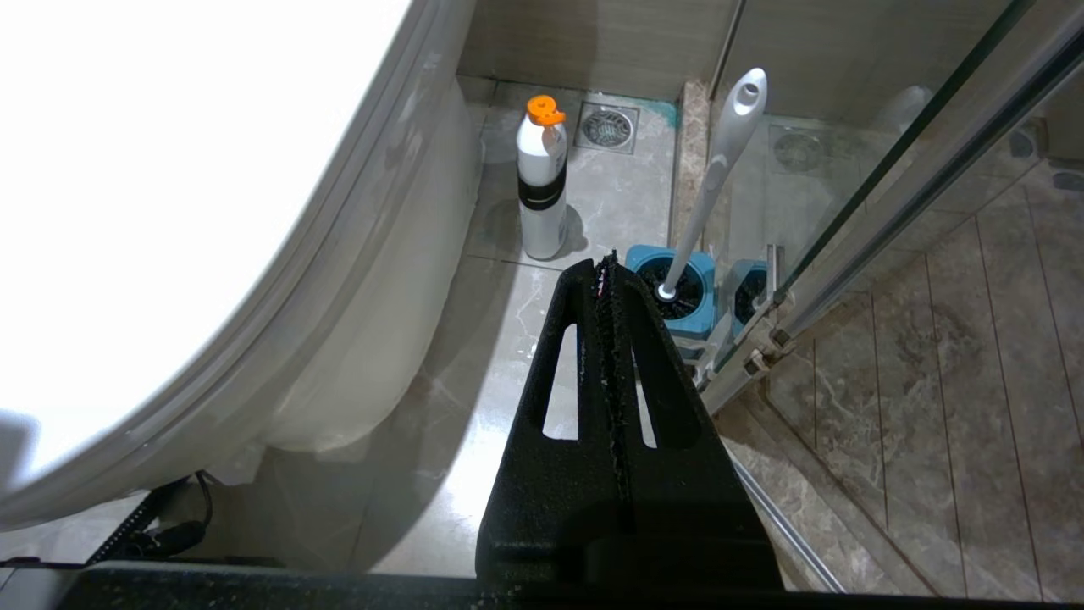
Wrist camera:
Against the cleaner at (539, 136), is the floor drain at (607, 124) farther from or nearer to the camera? Reply farther or closer.
Answer: farther
Does the cleaner at (539, 136) span less than 0.024 m in width? Write 1 for yes and 0 for no.
Answer: 0
Is the floor drain at (607, 124) narrow enough to fit between gripper fingers that open to 0.072 m? Write 1 for yes and 0 for no.
Answer: 0
